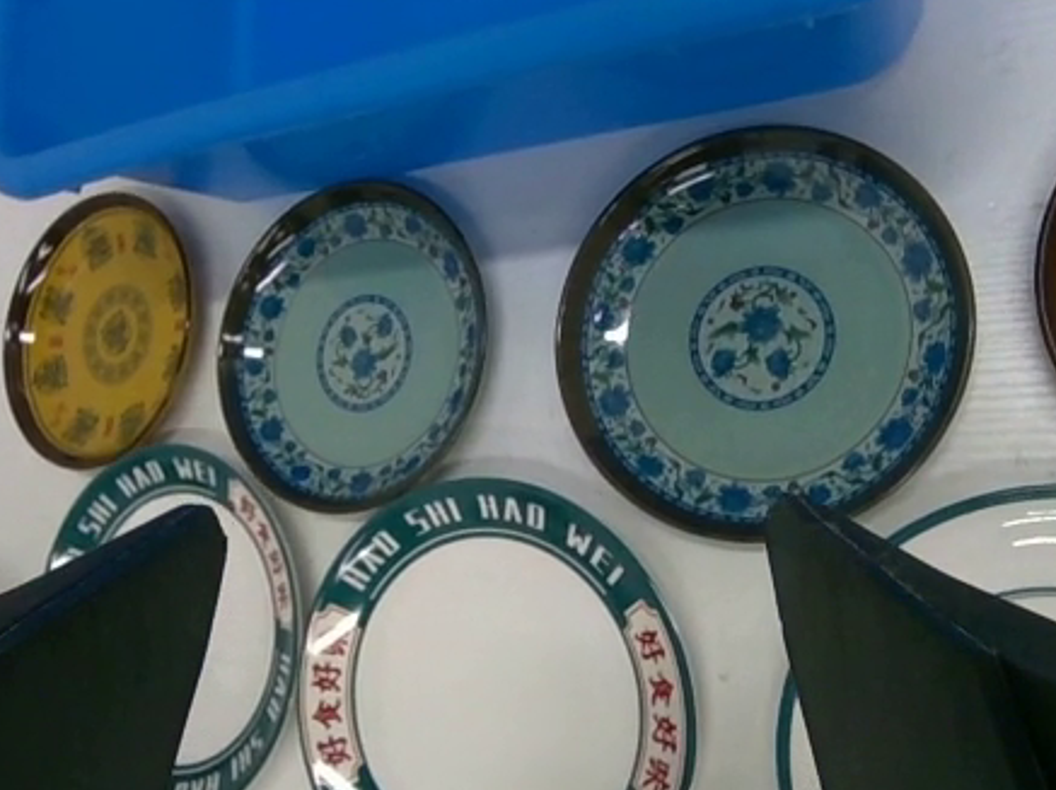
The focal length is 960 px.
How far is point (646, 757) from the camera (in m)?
0.35
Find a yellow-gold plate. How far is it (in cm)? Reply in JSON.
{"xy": [100, 315], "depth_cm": 52.6}
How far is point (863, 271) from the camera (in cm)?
33.7
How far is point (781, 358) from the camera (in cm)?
34.7
